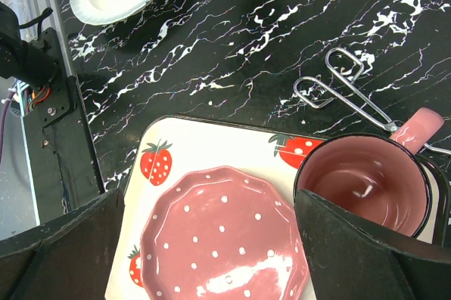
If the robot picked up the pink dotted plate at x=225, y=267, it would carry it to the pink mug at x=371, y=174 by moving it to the right in the frame.
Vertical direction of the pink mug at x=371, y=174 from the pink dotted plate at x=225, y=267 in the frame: up
